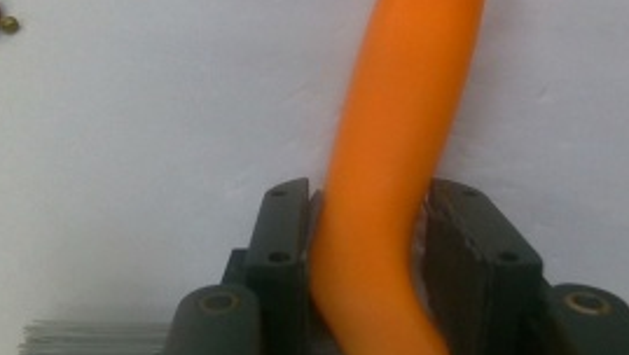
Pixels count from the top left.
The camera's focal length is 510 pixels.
checking depth order, pixel x=64, y=66 or the handle at x=391, y=148 nearer the camera? If something is missing from the image, reply n/a. the handle at x=391, y=148
At which pixel can you see the grey bristles, and how far away, in centimetres? If something is missing from the image, reply n/a. x=66, y=339, 9.9 centimetres
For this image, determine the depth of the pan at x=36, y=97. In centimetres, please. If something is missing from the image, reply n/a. n/a
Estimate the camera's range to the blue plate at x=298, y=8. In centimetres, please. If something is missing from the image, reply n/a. n/a
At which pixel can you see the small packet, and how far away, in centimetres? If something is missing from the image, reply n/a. n/a
